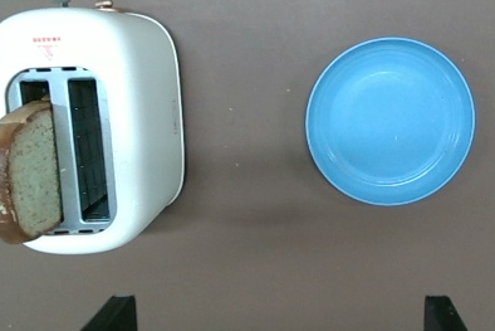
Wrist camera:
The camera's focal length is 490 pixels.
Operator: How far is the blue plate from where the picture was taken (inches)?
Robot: 23.0
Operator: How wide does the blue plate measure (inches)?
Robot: 7.8
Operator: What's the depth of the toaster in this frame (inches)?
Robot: 16.4
